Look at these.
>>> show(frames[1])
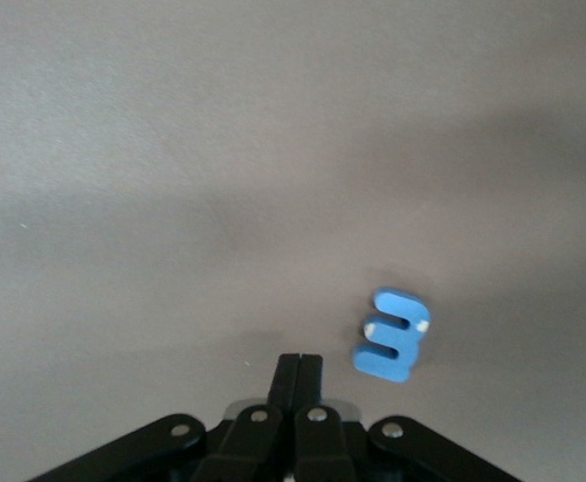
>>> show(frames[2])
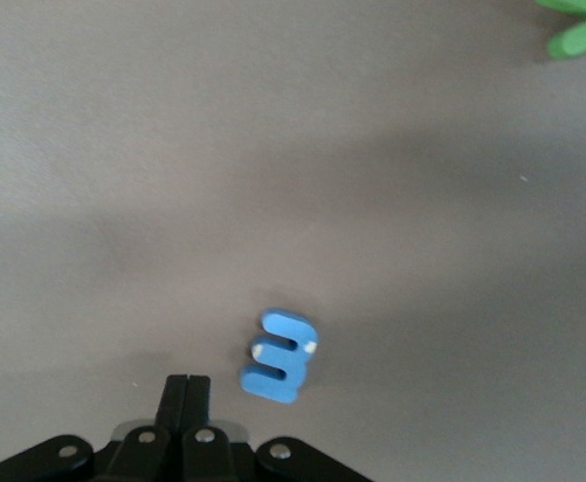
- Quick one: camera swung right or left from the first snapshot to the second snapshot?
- right
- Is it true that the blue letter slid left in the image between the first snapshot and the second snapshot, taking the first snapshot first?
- yes
